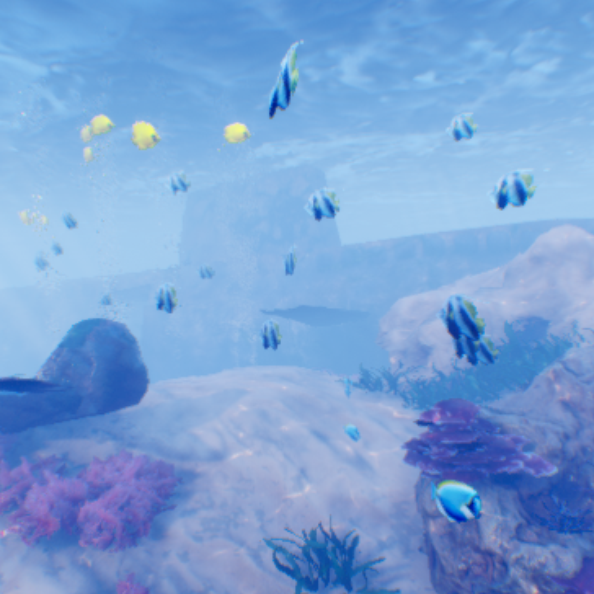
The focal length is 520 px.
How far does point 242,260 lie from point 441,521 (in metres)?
21.3

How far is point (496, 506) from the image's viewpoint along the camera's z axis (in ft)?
24.3

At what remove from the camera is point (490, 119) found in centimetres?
2832

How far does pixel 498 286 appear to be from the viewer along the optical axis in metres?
17.3

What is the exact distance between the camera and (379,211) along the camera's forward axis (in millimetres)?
64005

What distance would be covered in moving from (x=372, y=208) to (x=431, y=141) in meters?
28.7

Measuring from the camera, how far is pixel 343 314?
863 inches

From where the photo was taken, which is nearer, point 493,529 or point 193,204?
point 493,529

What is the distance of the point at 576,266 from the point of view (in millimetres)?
15133

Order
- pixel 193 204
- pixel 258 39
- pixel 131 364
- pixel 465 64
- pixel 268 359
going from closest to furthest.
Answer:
1. pixel 131 364
2. pixel 258 39
3. pixel 465 64
4. pixel 268 359
5. pixel 193 204

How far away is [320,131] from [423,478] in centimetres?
2228

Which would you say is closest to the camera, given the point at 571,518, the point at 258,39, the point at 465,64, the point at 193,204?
the point at 571,518

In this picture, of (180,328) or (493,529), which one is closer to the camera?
(493,529)

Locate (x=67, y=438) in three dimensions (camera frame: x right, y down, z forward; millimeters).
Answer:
(-4540, 2810, 10158)

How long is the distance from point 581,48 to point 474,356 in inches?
698

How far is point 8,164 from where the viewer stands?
30.9 m

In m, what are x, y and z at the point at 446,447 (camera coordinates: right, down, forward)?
(2.24, 2.28, 7.74)

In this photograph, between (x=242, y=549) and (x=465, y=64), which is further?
(x=465, y=64)

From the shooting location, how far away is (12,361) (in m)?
32.6

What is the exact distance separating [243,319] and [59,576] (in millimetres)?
18841

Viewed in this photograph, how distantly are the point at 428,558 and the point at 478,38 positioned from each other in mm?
17041

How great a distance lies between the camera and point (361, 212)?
211ft

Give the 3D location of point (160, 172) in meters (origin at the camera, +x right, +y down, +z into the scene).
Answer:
(-9.15, -8.27, 35.54)
